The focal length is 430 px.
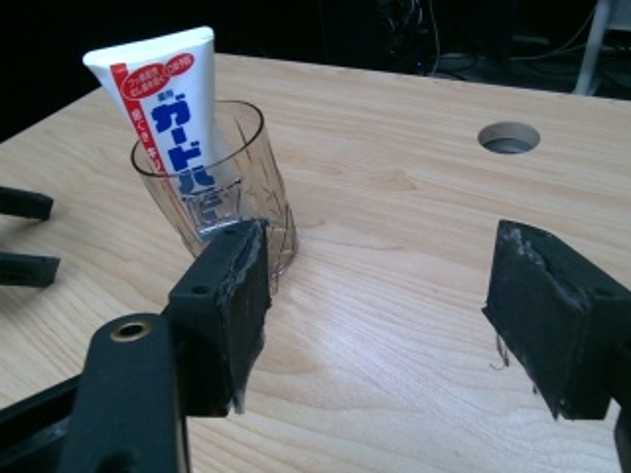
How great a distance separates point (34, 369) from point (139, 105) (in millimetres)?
188

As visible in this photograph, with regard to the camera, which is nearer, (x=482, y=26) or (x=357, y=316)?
(x=357, y=316)

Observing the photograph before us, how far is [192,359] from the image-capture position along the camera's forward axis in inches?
2.90

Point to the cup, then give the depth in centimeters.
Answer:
(217, 186), 22.9 centimeters

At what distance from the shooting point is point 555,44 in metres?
1.712

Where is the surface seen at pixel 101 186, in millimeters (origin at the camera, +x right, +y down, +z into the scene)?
(-205, -48, 426)

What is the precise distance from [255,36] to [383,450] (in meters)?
1.530

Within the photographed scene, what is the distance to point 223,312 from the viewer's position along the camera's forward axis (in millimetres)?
72

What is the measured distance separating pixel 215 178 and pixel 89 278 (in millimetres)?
171

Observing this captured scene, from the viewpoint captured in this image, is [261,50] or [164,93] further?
[261,50]

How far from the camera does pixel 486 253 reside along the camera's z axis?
0.889 ft

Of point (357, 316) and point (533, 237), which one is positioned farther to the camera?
point (357, 316)

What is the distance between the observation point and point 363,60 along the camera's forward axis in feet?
5.044

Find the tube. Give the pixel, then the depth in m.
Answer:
(168,109), 0.213 m

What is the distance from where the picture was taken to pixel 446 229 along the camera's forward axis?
293 mm

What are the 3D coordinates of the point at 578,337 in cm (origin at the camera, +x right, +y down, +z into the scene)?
(4.4, 1.7, 6.8)

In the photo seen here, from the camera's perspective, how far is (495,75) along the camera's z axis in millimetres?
1656

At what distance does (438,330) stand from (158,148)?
0.180 meters

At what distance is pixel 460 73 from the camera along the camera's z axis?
1719 millimetres
